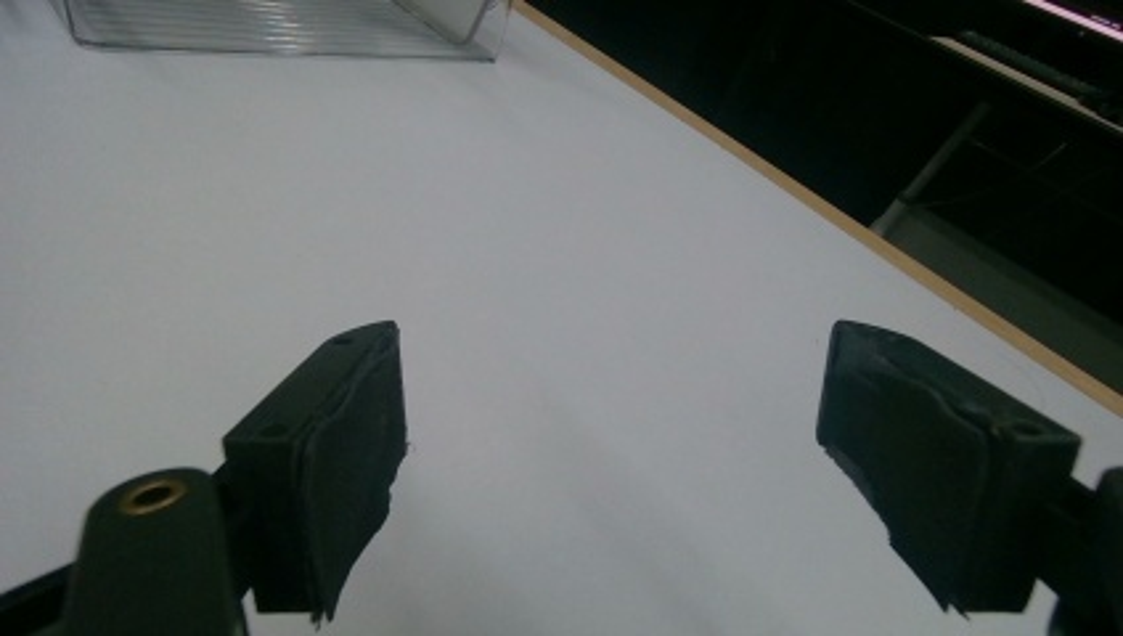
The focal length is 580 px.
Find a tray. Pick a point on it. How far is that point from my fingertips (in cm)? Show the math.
Where the fingertips would meet: at (605, 351), depth ~ 11.2 cm
Tray: at (266, 27), depth ~ 34.0 cm
Forward = object depth - fingertip depth = 34.0 - 11.2 = 22.8 cm
Right of the fingertips ~ -18.4 cm
Down from the fingertips ~ -17.9 cm
Distance = sqrt(forward**2 + right**2 + down**2) = sqrt(22.8**2 + (-18.4)**2 + (-17.9)**2) = 34.3 cm
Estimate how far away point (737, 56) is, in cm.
143.9
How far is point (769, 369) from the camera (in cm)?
25.6
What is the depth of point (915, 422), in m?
0.07
